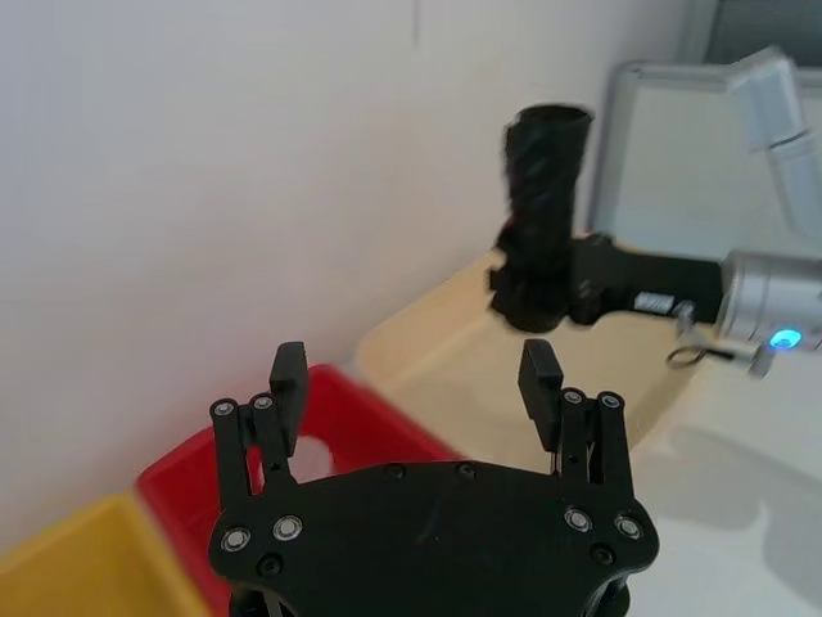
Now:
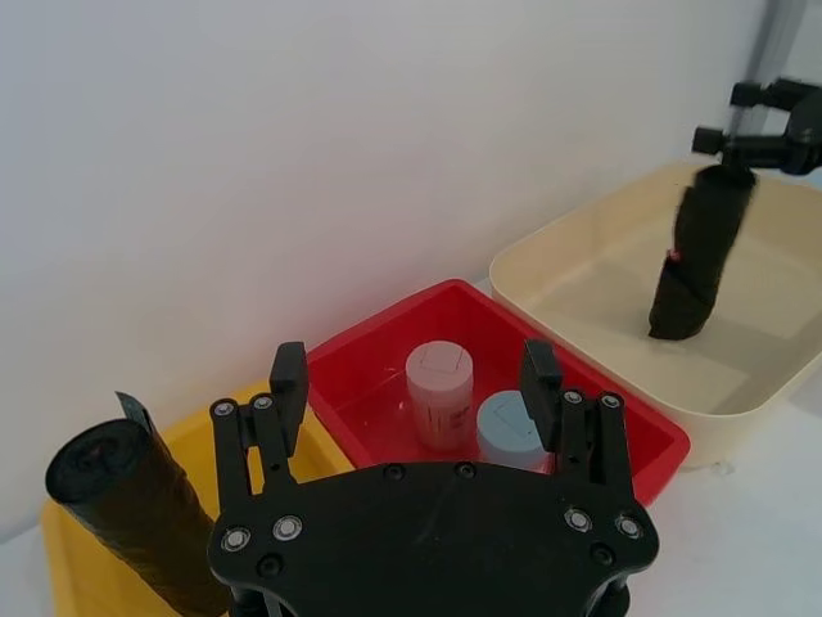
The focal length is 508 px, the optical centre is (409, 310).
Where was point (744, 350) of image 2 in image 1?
hidden
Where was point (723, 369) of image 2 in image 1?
hidden
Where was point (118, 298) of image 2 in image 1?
out of view
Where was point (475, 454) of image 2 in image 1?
hidden
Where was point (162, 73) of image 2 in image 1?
out of view
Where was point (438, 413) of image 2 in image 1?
hidden
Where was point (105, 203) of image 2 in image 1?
out of view
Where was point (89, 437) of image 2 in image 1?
out of view
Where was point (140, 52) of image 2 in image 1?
out of view
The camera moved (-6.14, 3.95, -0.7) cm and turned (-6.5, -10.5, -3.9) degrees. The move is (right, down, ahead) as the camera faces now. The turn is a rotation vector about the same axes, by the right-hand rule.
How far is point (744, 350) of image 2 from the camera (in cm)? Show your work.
Match in image 1: hidden, so can't triangulate
Depth ≈ 48.3 cm
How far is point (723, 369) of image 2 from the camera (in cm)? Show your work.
Match in image 1: hidden, so can't triangulate
Depth ≈ 46.7 cm
